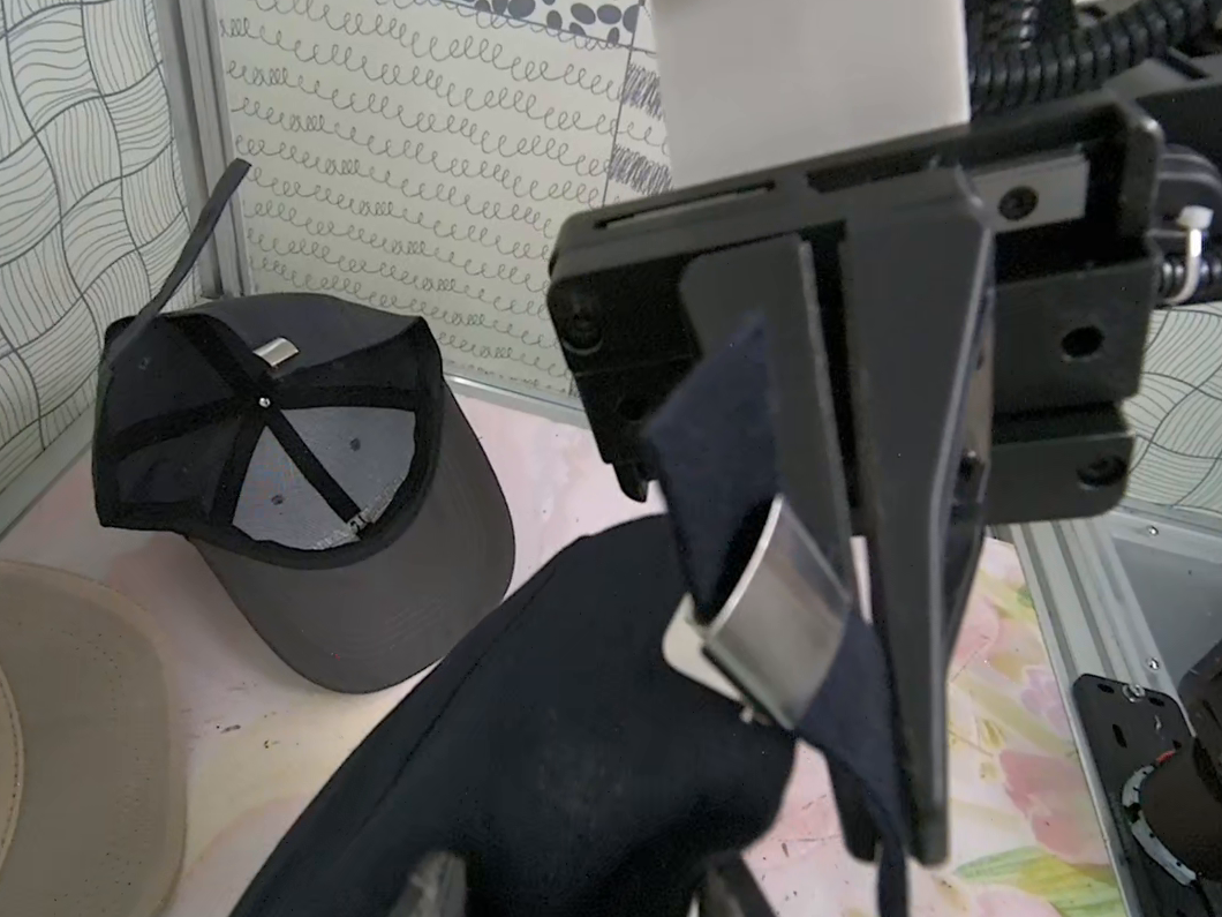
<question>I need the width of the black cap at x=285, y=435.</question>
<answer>approx. 19.8 cm</answer>
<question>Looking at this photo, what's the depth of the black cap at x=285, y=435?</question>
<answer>approx. 56.2 cm</answer>
